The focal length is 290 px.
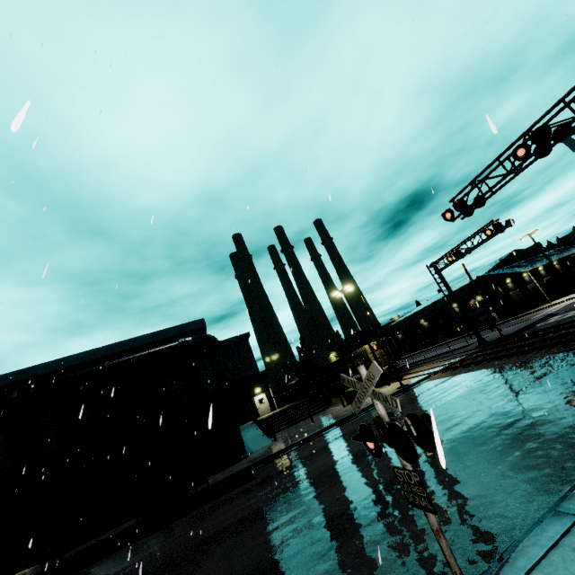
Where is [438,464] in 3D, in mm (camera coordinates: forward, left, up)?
(7594, -3999, -4687)

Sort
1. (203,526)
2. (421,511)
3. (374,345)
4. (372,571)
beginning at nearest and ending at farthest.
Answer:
(372,571) → (421,511) → (203,526) → (374,345)

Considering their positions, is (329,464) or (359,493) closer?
(359,493)

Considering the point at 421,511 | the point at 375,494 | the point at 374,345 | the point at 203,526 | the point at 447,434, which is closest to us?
the point at 421,511

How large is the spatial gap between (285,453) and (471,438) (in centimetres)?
1150

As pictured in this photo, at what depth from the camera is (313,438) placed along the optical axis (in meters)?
17.7

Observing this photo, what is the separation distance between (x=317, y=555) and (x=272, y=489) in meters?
6.25

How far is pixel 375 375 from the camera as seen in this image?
3.28 metres

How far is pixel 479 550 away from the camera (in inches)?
171

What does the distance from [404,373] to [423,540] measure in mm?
27964

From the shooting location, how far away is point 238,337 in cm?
5372

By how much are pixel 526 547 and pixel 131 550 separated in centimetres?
1387

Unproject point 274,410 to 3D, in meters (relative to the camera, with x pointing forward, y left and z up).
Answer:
(35.62, 1.61, -15.20)

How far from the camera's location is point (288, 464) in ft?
46.6

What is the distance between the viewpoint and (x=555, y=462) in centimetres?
566

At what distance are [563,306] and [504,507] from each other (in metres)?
39.0

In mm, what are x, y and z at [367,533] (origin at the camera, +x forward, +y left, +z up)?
(5941, -1662, -5078)

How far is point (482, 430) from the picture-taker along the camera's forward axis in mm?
8586

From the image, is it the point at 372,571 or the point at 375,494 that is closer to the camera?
the point at 372,571

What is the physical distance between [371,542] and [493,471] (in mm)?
3073

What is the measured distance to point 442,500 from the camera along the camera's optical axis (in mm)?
5961

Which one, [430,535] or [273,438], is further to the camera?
[273,438]

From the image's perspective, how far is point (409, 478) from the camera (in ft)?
10.6
